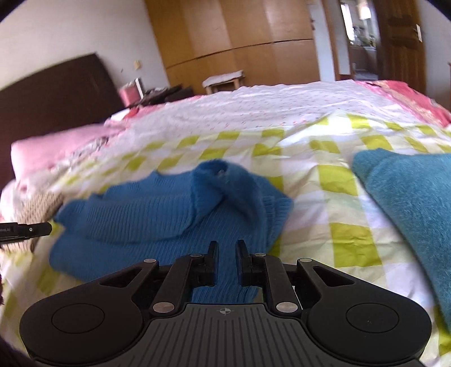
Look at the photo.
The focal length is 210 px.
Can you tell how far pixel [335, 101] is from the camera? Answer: 55.2 cm.
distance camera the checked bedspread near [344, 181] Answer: 26.1 cm.
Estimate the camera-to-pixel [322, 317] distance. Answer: 4.9 cm.
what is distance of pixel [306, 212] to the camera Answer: 23.3 cm.
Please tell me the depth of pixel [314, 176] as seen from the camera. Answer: 27.4 cm.
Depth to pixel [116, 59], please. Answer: 139.9 cm.
